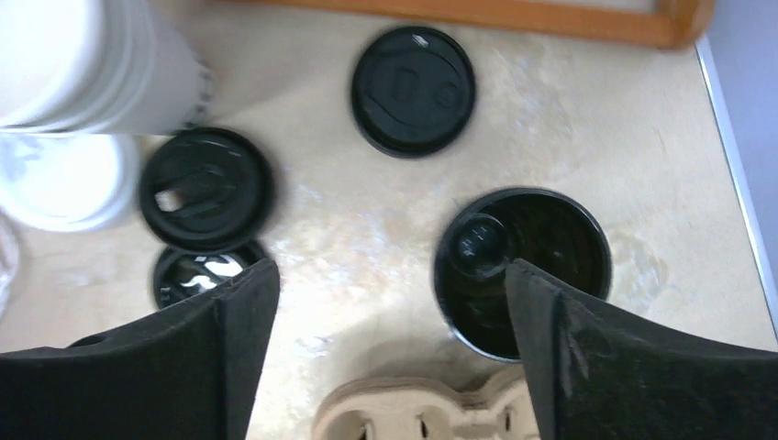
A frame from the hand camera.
the white lid at x=52, y=38 distance along gripper axis (m): 0.058
the black cup at x=527, y=224 distance along gripper axis (m): 0.086
the black cup at x=527, y=224 offset from gripper (L/R) (m; positive means right): +0.089
required lateral move for the white lid at x=52, y=38: left
